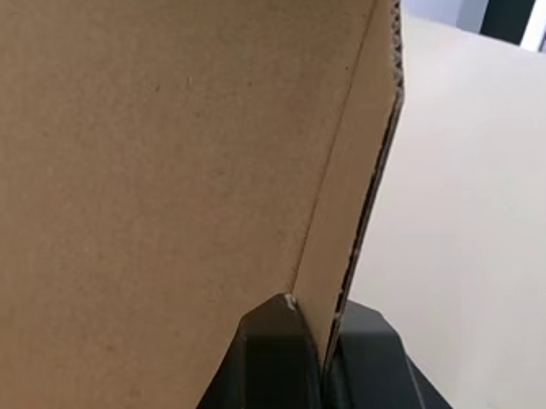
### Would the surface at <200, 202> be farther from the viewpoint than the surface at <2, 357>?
no

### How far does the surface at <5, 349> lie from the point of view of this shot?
0.15 m

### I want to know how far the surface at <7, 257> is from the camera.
0.15 m

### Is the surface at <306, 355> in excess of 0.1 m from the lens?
no

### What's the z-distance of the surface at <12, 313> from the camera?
0.15 m

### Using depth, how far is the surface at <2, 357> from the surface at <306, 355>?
0.11 m

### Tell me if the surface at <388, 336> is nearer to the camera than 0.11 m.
yes

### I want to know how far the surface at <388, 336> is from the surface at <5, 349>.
0.11 m

